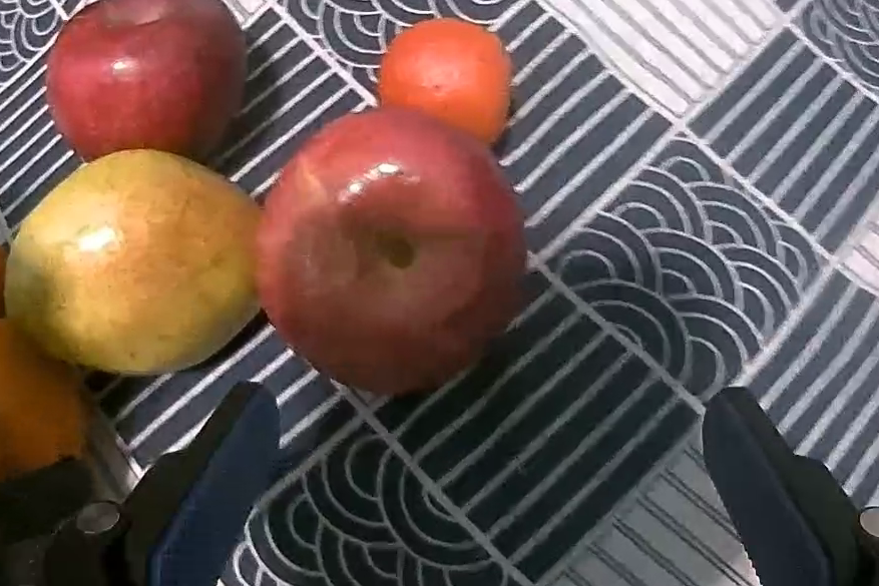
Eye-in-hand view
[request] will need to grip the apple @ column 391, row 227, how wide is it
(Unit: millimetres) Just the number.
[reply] 65
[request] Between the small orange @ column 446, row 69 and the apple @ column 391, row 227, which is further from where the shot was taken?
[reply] small orange
